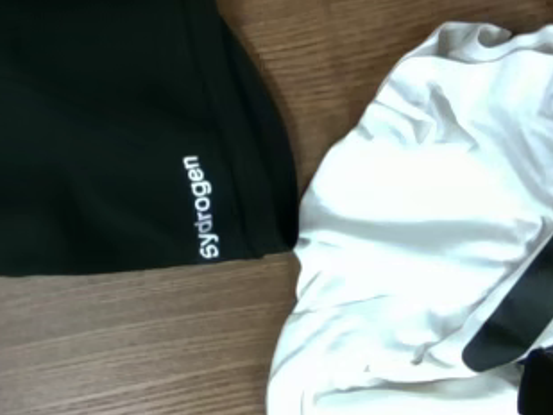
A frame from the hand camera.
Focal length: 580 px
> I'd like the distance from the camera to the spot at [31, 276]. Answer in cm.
30.6 cm
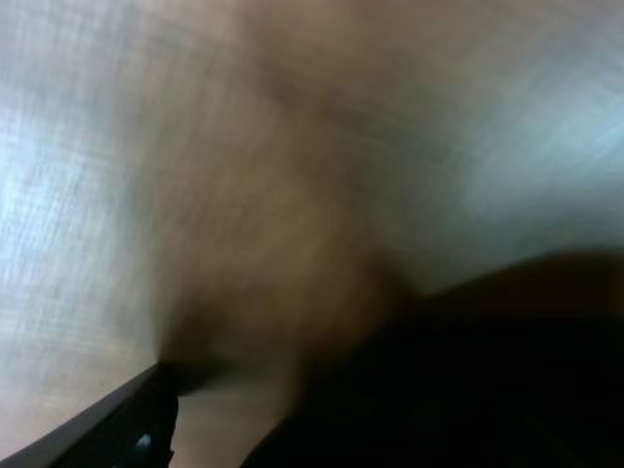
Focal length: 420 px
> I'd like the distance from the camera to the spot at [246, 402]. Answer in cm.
10.4 cm
